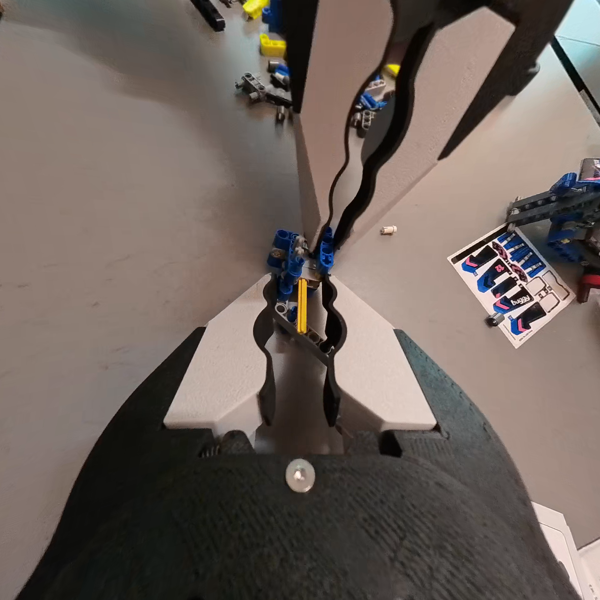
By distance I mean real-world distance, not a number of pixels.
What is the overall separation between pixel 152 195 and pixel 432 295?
0.202 meters

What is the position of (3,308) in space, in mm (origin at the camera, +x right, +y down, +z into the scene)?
(-151, 5, 128)

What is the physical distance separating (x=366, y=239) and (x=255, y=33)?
228 millimetres

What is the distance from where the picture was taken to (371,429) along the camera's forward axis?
2.55 inches

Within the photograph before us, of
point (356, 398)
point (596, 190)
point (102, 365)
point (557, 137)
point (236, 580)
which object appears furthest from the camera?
point (557, 137)

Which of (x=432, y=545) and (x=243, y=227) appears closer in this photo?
(x=432, y=545)

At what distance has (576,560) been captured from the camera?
0.448ft

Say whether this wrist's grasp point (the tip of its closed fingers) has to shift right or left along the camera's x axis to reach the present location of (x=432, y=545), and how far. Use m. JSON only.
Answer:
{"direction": "right", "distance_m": 0.022}

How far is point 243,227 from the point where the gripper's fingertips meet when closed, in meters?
0.054

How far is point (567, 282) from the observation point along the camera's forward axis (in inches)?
8.13

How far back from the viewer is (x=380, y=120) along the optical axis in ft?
0.438

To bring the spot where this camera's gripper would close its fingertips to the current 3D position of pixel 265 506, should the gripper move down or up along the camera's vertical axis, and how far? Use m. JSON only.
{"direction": "down", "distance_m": 0.052}

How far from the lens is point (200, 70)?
20.6 cm

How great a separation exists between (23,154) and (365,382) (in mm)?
237

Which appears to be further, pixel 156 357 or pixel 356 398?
pixel 156 357

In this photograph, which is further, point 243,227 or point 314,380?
point 243,227

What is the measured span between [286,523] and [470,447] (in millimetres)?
44

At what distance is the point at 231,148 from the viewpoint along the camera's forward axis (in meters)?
0.188

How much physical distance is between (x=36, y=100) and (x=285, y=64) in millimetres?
192

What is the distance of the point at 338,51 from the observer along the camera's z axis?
0.085m

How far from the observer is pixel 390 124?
11.1cm

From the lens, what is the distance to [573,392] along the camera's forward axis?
0.174 m

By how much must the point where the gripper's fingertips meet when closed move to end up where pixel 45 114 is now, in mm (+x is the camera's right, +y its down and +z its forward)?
(-170, -109, 15)

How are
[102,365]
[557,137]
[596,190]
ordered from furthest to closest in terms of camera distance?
[557,137] > [596,190] > [102,365]

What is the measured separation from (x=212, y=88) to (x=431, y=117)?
190 mm

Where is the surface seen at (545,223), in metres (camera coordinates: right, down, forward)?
(0.220, -0.068, 0.226)

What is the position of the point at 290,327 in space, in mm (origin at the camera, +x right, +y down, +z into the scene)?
(-5, 15, 138)
